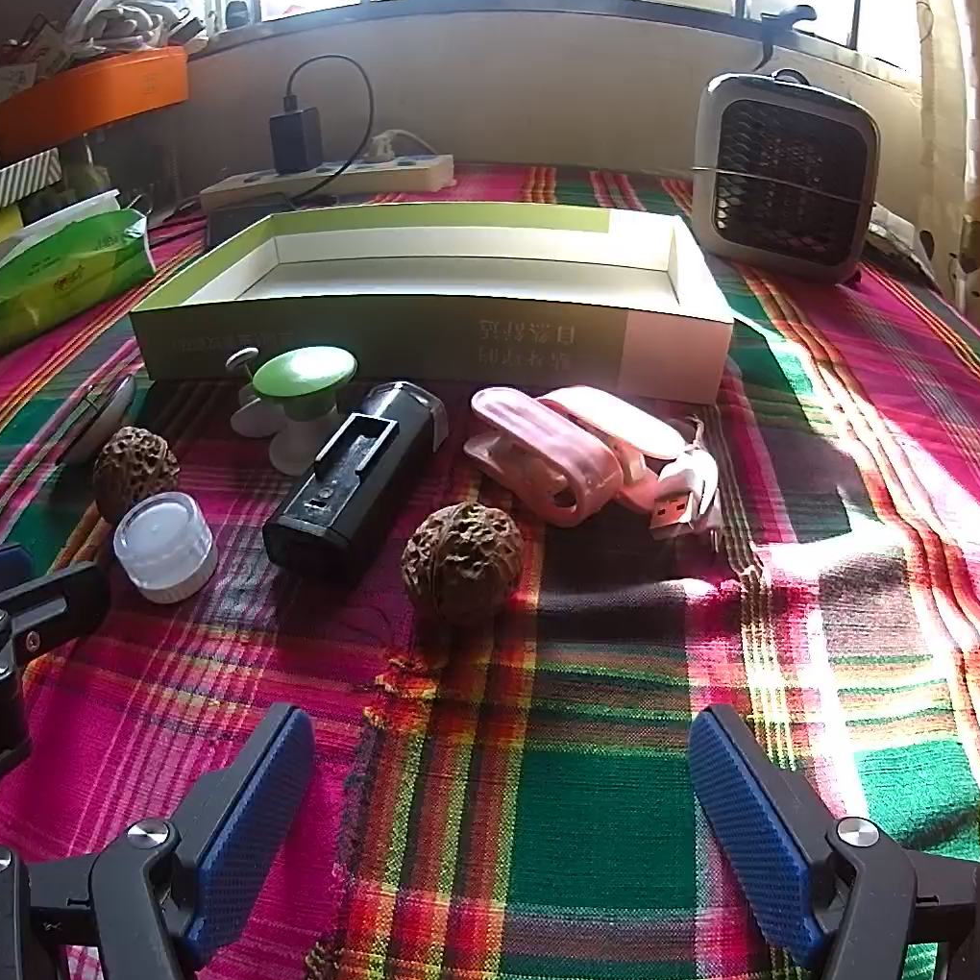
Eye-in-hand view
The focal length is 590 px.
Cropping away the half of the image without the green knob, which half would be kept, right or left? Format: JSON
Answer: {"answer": "left"}
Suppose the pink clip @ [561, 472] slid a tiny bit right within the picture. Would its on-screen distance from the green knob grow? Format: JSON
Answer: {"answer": "yes"}
